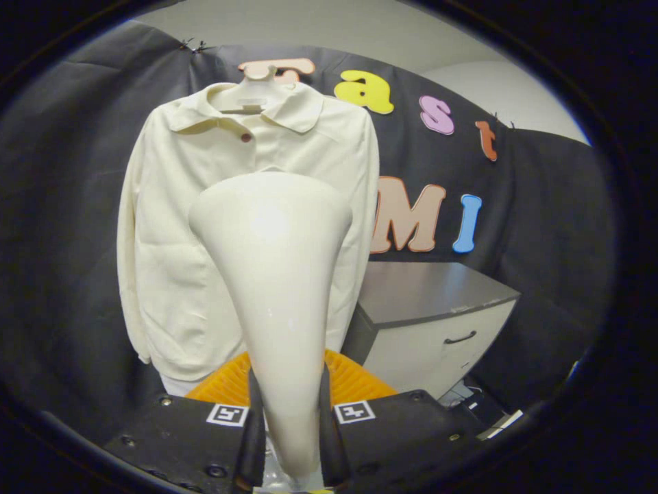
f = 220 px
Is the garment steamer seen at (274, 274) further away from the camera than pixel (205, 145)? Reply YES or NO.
NO
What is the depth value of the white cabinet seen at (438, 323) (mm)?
That's 351 mm.
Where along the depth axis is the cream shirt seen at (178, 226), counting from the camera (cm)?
It's about 25 cm away.
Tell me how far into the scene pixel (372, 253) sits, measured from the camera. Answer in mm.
Roughly 775 mm.
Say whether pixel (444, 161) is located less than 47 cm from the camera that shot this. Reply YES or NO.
NO
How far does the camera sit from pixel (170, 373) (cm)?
It's about 26 cm away.
